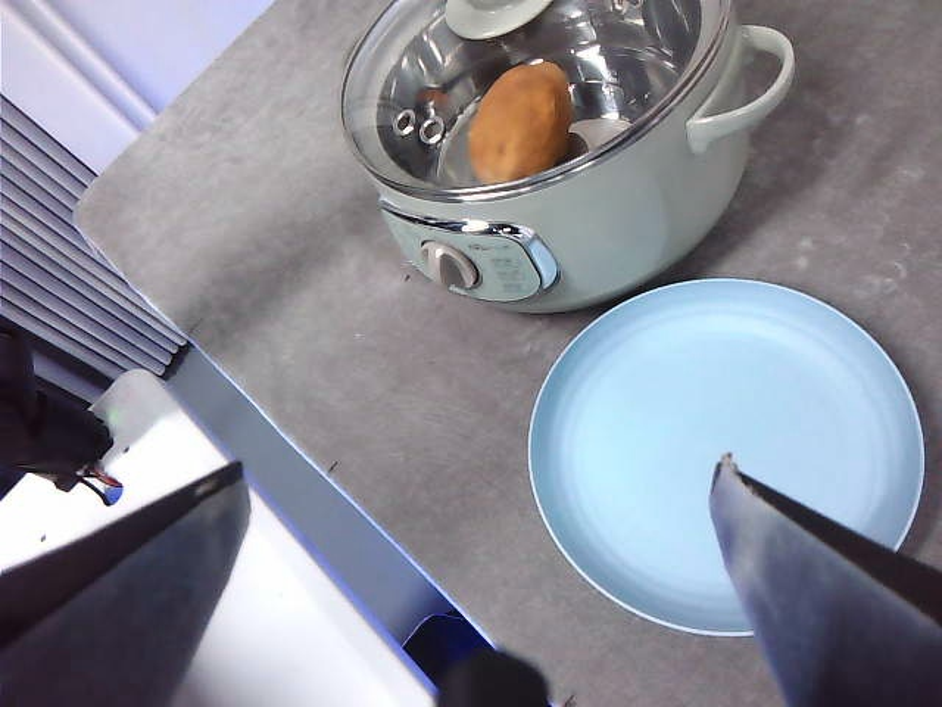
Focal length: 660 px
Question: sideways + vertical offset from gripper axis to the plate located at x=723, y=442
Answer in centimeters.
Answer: 13.6 right, then 11.1 down

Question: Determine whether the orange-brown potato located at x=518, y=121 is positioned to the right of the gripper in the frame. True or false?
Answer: true

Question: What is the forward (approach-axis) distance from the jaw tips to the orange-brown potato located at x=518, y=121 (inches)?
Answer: 12.8

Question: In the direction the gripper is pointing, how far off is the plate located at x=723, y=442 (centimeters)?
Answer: 21.5

